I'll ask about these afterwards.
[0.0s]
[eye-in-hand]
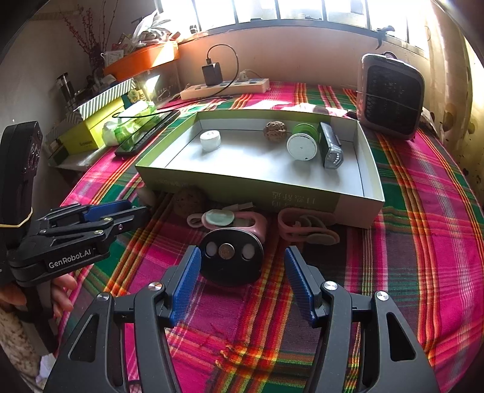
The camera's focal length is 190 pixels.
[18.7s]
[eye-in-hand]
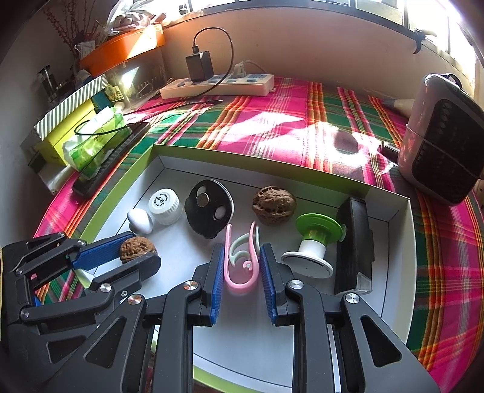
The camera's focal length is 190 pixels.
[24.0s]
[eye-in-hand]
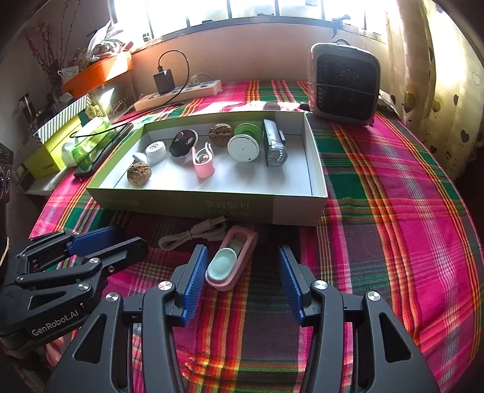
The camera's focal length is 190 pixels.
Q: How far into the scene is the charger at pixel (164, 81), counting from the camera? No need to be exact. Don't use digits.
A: thirty-nine centimetres
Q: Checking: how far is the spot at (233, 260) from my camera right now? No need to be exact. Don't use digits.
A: twelve centimetres
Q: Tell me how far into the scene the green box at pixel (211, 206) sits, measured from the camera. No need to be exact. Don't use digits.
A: fourteen centimetres
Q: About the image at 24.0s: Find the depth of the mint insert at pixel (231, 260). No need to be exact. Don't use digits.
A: twelve centimetres
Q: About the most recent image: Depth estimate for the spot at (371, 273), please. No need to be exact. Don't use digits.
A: eleven centimetres
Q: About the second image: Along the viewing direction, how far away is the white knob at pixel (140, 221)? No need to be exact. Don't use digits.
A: thirteen centimetres
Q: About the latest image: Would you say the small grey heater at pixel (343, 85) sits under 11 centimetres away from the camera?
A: no
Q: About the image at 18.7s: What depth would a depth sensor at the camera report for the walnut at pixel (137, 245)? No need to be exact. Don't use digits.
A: twelve centimetres
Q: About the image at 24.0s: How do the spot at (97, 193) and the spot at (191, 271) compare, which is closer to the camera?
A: the spot at (191, 271)
